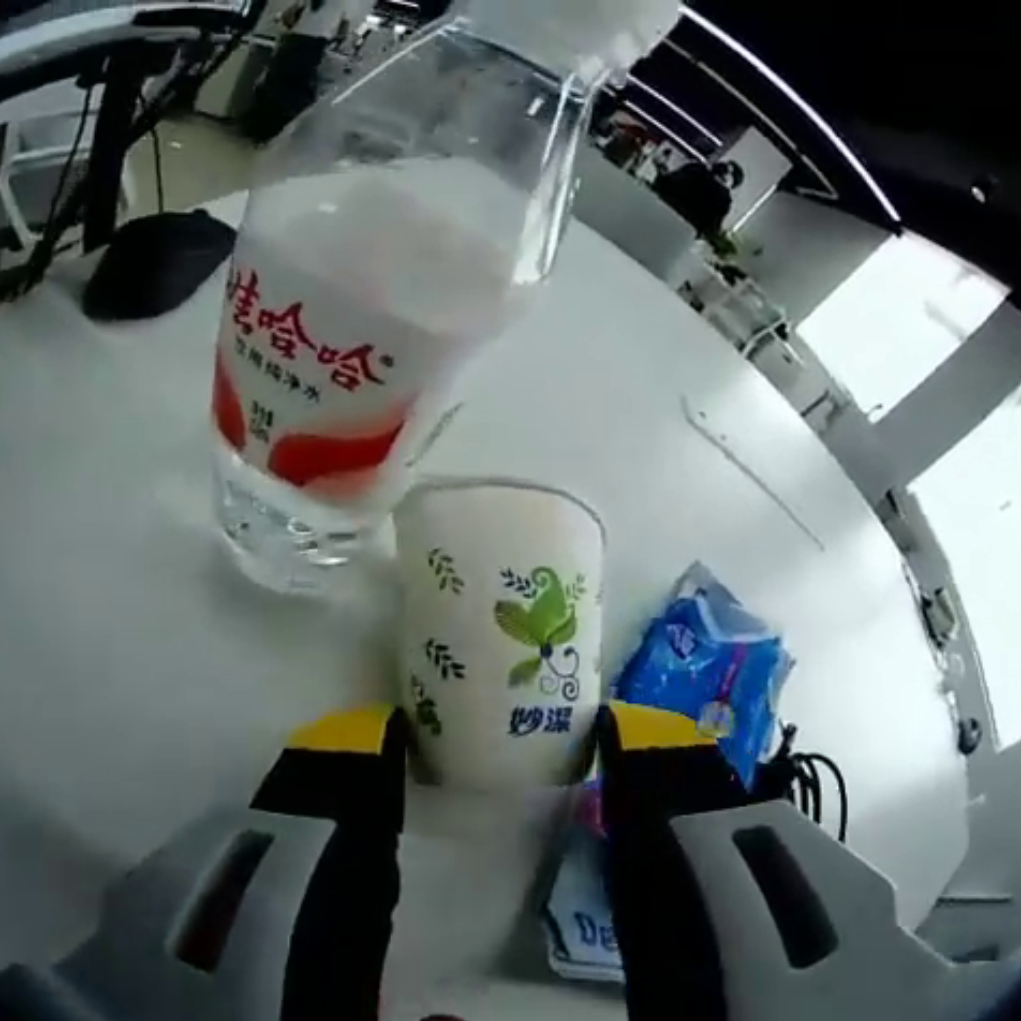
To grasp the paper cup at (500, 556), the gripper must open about 0.05 m.
